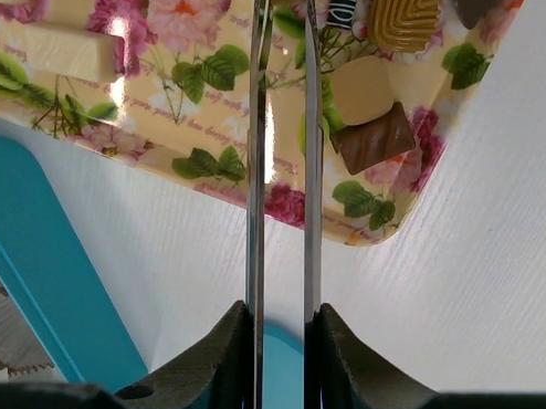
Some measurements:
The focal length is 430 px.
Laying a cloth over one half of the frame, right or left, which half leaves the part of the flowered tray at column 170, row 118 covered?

left

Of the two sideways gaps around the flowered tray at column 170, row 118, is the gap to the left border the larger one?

no

